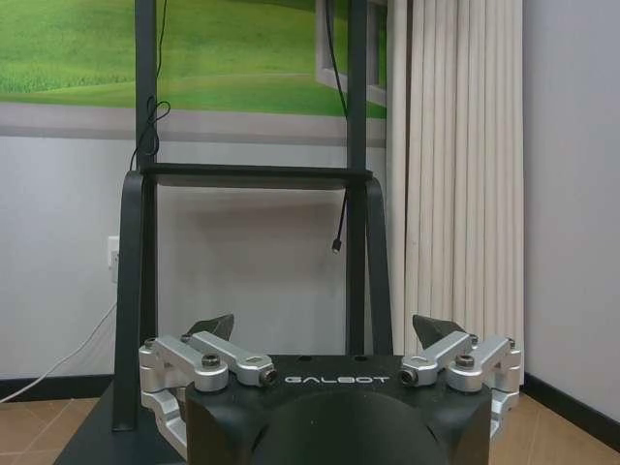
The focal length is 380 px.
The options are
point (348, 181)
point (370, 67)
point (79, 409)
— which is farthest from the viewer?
point (370, 67)

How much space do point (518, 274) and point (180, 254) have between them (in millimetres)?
934

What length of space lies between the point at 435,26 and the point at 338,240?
24.18 inches

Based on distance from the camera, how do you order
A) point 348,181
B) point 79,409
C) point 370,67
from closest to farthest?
point 348,181 < point 79,409 < point 370,67

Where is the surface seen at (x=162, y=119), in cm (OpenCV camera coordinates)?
(-39.2, -31.8, 102.8)

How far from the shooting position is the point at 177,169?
74.8 centimetres

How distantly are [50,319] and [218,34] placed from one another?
2.941ft

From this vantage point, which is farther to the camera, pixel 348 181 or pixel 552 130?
pixel 552 130

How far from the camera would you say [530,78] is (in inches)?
40.82

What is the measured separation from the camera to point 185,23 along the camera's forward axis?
3.353ft

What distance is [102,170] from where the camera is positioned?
100.9 cm

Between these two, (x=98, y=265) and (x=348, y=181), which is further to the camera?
(x=98, y=265)

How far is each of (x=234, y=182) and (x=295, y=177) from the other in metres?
0.16

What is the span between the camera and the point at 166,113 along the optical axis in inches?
40.28

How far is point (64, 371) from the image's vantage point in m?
1.02

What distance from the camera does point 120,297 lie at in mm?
735

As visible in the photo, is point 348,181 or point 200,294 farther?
point 200,294

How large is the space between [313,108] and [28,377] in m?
1.07

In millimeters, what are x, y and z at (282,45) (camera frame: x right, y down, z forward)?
(-67, -540, 1063)

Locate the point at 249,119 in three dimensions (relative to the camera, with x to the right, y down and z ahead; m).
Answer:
(-0.159, -0.327, 1.060)

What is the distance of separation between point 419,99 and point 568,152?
0.39m

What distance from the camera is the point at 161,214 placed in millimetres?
1039

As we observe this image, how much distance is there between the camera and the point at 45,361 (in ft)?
3.32
